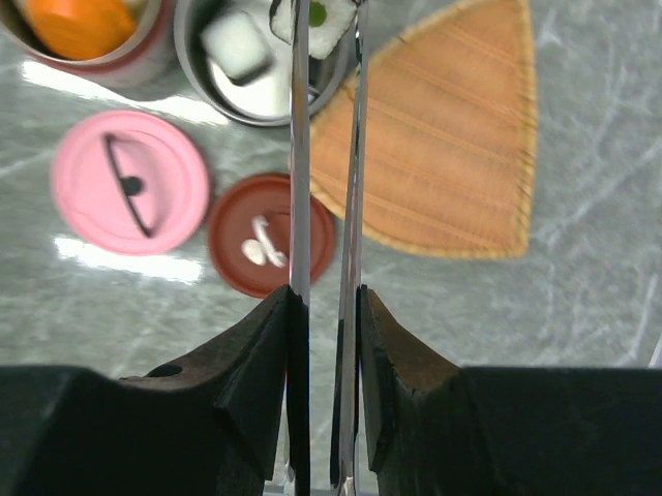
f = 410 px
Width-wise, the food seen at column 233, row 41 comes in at 4 centimetres.
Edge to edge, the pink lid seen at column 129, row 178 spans 12 centimetres.
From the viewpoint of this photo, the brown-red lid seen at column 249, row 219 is 36 centimetres away.
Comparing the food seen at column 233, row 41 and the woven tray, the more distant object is the woven tray.
